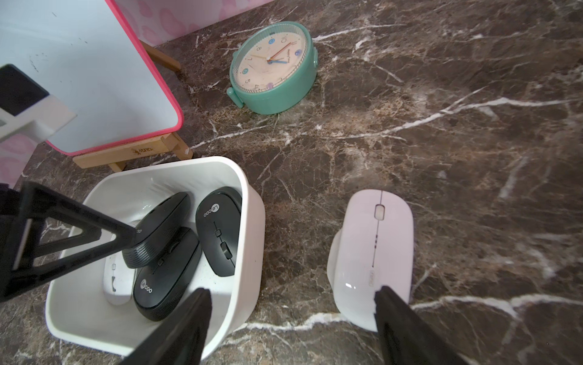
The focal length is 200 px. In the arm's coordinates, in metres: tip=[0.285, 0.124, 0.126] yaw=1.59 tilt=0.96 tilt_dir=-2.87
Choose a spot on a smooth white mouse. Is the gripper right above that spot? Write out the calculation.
Smooth white mouse: at (371, 250)
Spot straight below the gripper: (331, 294)
Error right in the picture: about 0.041 m
Error up in the picture: about 0.031 m
Picture right, in the arm's axes = (cos(yaw), sin(yaw)) = (cos(1.59), sin(1.59)) = (-0.019, 1.000)
Picture up, in the arm's axes = (-sin(yaw), cos(yaw)) = (-1.000, -0.019)
Move = error right * picture right + error up * picture up = 0.041 * (-0.019, 1.000) + 0.031 * (-1.000, -0.019) = (-0.032, 0.040) m
Target = tip + move = (0.285, 0.124) + (-0.032, 0.040) = (0.253, 0.164) m
Distance to move = sqrt((-0.032)^2 + 0.040^2) = 0.051 m
Lined up (within 0.02 m)? 0.051 >= 0.02, so no
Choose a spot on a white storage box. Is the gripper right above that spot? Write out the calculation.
White storage box: at (94, 323)
Spot straight below the gripper: (331, 294)
Error right in the picture: about -0.264 m
Error up in the picture: about -0.030 m
Picture right, in the arm's axes = (cos(yaw), sin(yaw)) = (cos(1.59), sin(1.59)) = (-0.019, 1.000)
Picture up, in the arm's axes = (-sin(yaw), cos(yaw)) = (-1.000, -0.019)
Move = error right * picture right + error up * picture up = -0.264 * (-0.019, 1.000) + (-0.030) * (-1.000, -0.019) = (0.035, -0.263) m
Target = tip + move = (0.285, 0.124) + (0.035, -0.263) = (0.320, -0.139) m
Distance to move = sqrt(0.035^2 + (-0.263)^2) = 0.265 m
Lined up (within 0.02 m)? 0.265 >= 0.02, so no
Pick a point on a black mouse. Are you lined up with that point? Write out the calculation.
Black mouse: at (219, 207)
Spot straight below the gripper: (331, 294)
Error right in the picture: about -0.112 m
Error up in the picture: about 0.081 m
Picture right, in the arm's axes = (cos(yaw), sin(yaw)) = (cos(1.59), sin(1.59)) = (-0.019, 1.000)
Picture up, in the arm's axes = (-sin(yaw), cos(yaw)) = (-1.000, -0.019)
Move = error right * picture right + error up * picture up = -0.112 * (-0.019, 1.000) + 0.081 * (-1.000, -0.019) = (-0.079, -0.114) m
Target = tip + move = (0.285, 0.124) + (-0.079, -0.114) = (0.206, 0.010) m
Distance to move = sqrt((-0.079)^2 + (-0.114)^2) = 0.139 m
Lined up (within 0.02 m)? 0.139 >= 0.02, so no
